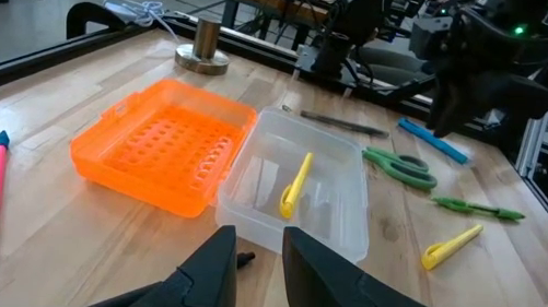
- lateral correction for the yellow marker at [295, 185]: right
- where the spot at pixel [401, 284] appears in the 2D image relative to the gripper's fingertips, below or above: below
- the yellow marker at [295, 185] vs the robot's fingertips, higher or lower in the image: higher
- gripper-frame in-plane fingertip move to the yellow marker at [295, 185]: right by 56mm, then down by 74mm
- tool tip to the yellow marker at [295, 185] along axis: 256mm
